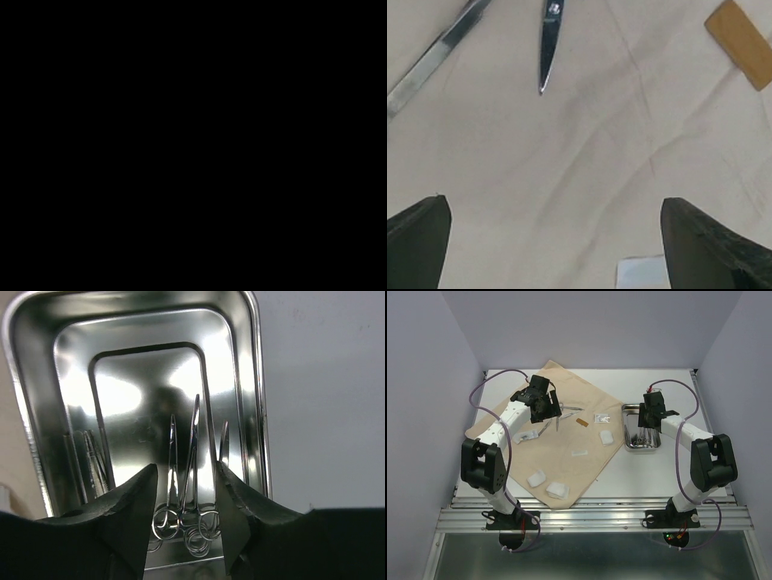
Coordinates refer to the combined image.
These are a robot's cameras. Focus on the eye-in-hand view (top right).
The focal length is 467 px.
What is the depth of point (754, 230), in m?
0.327
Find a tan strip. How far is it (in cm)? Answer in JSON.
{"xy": [742, 44], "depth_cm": 27.5}
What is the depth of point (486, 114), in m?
0.258
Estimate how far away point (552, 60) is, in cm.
25.5
